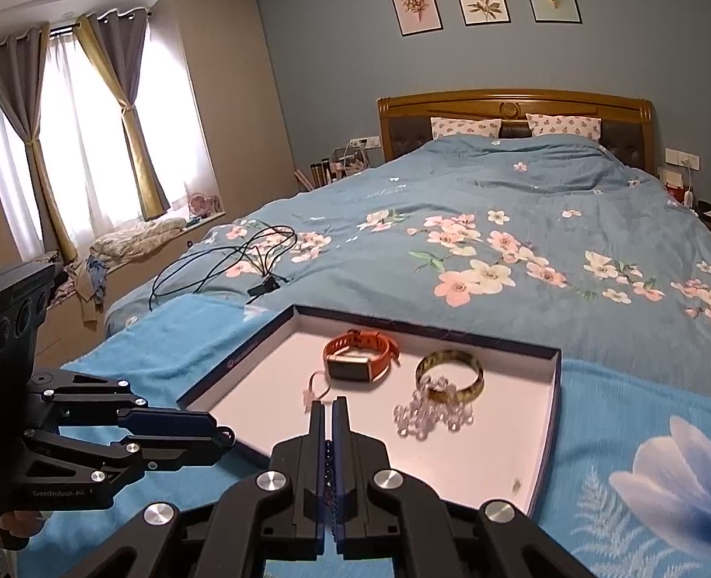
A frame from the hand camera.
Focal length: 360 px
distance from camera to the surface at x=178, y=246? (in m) 2.16 m
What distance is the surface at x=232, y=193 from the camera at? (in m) 2.50 m
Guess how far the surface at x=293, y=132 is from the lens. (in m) 2.81 m
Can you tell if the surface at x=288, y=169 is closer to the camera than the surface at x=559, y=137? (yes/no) no
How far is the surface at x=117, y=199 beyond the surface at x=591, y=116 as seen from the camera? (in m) 0.59 m
